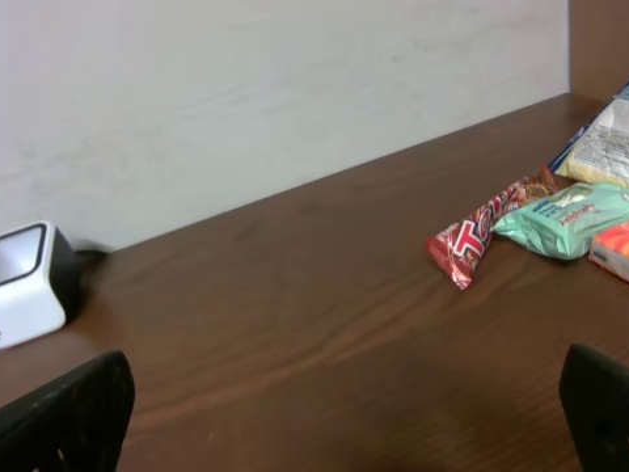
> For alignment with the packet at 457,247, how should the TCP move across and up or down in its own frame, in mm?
You'd move 97mm to the right and 85mm down.
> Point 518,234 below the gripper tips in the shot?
No.
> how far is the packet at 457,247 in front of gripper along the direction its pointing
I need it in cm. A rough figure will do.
Still 25cm.
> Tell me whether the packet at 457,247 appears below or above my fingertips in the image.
The packet at 457,247 appears above the fingertips in the image.
